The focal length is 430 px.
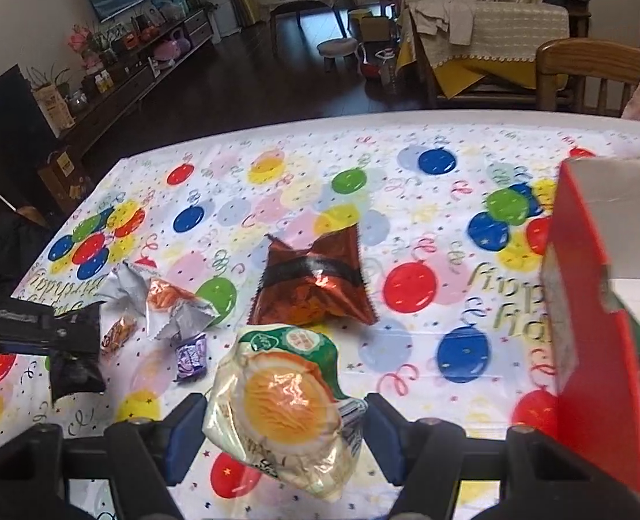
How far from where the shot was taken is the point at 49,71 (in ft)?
7.639

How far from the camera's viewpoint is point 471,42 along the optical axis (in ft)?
5.346

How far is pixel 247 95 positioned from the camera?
267.4 centimetres

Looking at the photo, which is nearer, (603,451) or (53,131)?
(603,451)

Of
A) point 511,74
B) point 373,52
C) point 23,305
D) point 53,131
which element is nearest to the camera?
point 23,305

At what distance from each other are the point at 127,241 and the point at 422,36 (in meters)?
1.667

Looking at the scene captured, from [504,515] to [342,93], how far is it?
256.7cm

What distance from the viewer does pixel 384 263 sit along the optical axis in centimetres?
35.8

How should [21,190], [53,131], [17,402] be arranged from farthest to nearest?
[53,131] > [21,190] > [17,402]

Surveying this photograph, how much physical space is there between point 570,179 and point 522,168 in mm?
205

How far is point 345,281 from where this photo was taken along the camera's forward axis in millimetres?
297

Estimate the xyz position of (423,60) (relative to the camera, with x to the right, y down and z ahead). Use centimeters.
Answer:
(48.1, -91.6, 178.4)

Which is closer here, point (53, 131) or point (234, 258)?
point (234, 258)

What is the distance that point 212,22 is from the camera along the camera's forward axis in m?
3.945

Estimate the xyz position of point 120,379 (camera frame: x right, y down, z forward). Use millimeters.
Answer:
(-167, 98, 322)

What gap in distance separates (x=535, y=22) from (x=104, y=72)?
8.944ft

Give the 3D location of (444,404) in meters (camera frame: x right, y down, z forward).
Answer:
(0.082, 0.091, 0.258)

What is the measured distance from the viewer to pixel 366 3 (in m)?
3.842

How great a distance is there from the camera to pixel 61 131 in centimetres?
216.8

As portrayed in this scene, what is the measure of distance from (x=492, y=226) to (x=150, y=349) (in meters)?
0.317

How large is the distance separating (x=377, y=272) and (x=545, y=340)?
0.146 metres

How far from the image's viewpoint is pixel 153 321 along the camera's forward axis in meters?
0.314

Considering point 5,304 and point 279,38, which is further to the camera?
point 279,38
